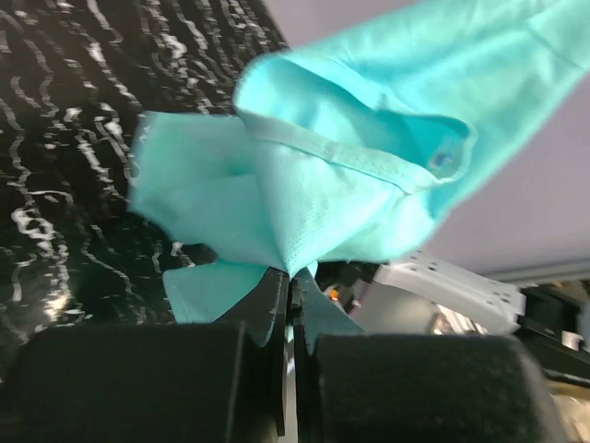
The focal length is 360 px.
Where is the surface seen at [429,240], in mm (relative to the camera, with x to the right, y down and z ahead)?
(319, 37, 862)

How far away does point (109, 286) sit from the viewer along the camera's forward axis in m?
0.422

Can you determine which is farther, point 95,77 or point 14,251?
point 95,77

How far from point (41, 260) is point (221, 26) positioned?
487 millimetres

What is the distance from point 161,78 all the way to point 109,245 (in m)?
0.265

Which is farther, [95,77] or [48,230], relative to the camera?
[95,77]

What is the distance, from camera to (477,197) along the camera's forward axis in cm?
74.5

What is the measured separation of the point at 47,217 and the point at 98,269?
0.262 feet

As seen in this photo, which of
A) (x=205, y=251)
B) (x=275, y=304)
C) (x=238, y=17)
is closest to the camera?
(x=275, y=304)

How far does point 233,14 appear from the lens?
2.167ft

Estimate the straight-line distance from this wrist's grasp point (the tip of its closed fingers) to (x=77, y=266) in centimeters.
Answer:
35.9

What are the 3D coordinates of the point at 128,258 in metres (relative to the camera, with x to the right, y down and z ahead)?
(-0.208, 0.042, 0.444)

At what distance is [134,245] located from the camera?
45.2cm

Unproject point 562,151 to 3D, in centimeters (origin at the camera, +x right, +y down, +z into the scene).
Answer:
(47.5, -13.0, 63.3)

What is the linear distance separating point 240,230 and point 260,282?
52 millimetres

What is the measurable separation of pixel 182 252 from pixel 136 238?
6.1cm

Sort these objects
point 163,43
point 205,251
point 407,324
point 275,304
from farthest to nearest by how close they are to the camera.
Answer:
point 407,324 → point 163,43 → point 205,251 → point 275,304

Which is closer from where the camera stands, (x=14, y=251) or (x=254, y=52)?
(x=14, y=251)

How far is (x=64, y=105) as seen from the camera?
1.442ft

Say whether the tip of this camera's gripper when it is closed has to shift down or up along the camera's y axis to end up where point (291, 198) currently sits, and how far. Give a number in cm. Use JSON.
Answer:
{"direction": "up", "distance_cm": 3.0}

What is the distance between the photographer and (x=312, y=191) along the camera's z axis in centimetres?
14.7

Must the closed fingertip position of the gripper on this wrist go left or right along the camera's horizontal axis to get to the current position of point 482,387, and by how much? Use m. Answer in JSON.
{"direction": "right", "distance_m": 0.018}

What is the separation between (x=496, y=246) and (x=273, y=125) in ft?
2.609

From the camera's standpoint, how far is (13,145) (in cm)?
39.7

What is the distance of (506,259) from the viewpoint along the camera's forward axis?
80.2 cm

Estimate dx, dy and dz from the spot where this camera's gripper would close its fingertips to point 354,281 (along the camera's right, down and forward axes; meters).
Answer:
(0.089, 0.065, 0.391)

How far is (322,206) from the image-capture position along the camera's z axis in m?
0.146
